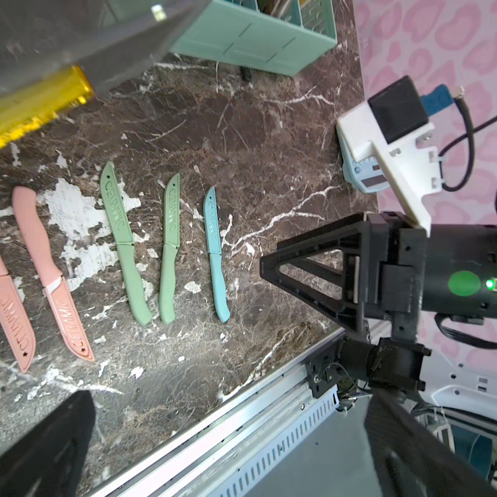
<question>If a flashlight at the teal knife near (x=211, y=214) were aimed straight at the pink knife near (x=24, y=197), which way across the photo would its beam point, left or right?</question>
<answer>left</answer>
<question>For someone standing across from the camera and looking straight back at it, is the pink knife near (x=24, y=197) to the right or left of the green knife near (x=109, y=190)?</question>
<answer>right</answer>
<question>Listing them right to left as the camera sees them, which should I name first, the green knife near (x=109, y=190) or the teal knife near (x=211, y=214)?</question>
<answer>the teal knife</answer>
